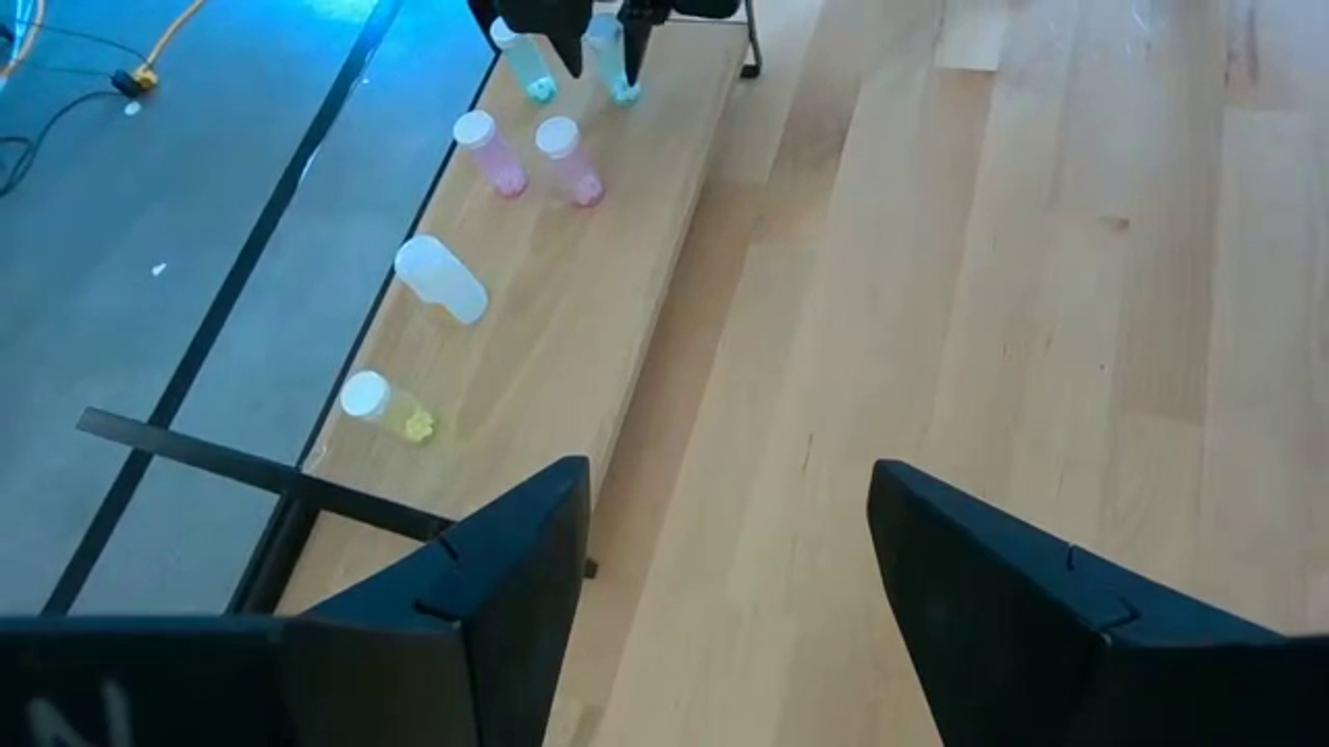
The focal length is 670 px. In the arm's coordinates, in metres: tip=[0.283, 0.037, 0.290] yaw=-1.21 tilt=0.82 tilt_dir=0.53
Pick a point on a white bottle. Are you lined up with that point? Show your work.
White bottle: pixel (437, 277)
Going straight down, the gripper lands at: (790, 643)
Error right in the picture: about -0.189 m
Error up in the picture: about 0.199 m
Picture right, in the arm's axes = (cos(yaw), sin(yaw)) = (cos(-1.21), sin(-1.21)) = (0.353, -0.936)
Picture up, in the arm's axes = (-sin(yaw), cos(yaw)) = (0.936, 0.353)
Move = error right * picture right + error up * picture up = -0.189 * (0.353, -0.936) + 0.199 * (0.936, 0.353) = (0.120, 0.247) m
Goal = tip + move = (0.283, 0.037) + (0.120, 0.247) = (0.403, 0.284) m
Distance to move = sqrt(0.120^2 + 0.247^2) = 0.275 m
Lined up (within 0.02 m)? 0.275 >= 0.02, so no
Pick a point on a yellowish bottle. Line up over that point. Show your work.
Yellowish bottle: pixel (381, 403)
Going straight down, the gripper lands at: (790, 643)
Error right in the picture: about -0.211 m
Error up in the picture: about 0.119 m
Picture right, in the arm's axes = (cos(yaw), sin(yaw)) = (cos(-1.21), sin(-1.21)) = (0.353, -0.936)
Picture up, in the arm's axes = (-sin(yaw), cos(yaw)) = (0.936, 0.353)
Move = error right * picture right + error up * picture up = -0.211 * (0.353, -0.936) + 0.119 * (0.936, 0.353) = (0.037, 0.240) m
Goal = tip + move = (0.283, 0.037) + (0.037, 0.240) = (0.320, 0.277) m
Distance to move = sqrt(0.037^2 + 0.240^2) = 0.243 m
Lined up already (within 0.02 m)? 0.243 >= 0.02, so no
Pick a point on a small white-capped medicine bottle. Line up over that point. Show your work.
Small white-capped medicine bottle: pixel (555, 133)
Going straight down, the gripper lands at: (790, 643)
Error right in the picture: about -0.113 m
Error up in the picture: about 0.280 m
Picture right, in the arm's axes = (cos(yaw), sin(yaw)) = (cos(-1.21), sin(-1.21)) = (0.353, -0.936)
Picture up, in the arm's axes = (-sin(yaw), cos(yaw)) = (0.936, 0.353)
Move = error right * picture right + error up * picture up = -0.113 * (0.353, -0.936) + 0.280 * (0.936, 0.353) = (0.222, 0.205) m
Goal = tip + move = (0.283, 0.037) + (0.222, 0.205) = (0.505, 0.242) m
Distance to move = sqrt(0.222^2 + 0.205^2) = 0.302 m
Lined up already (within 0.02 m)? 0.302 >= 0.02, so no
